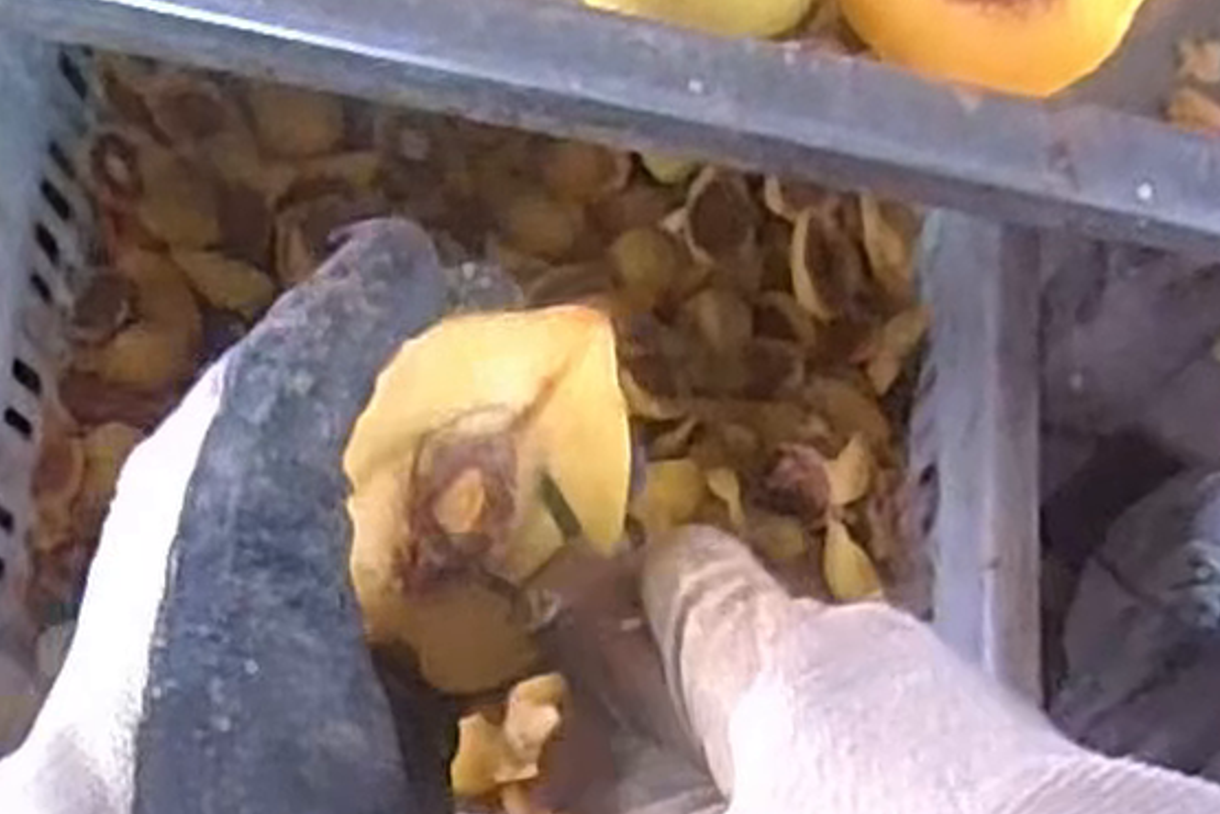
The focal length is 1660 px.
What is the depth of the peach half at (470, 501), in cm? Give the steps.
Edges: (487, 310), (487, 697)
Real size: about 7.7 cm
Size in the image = 697 - 310 = 387 px
Distance = focal length * real size / size in the image = 1660 * 7.7 / 387 = 33.0 cm
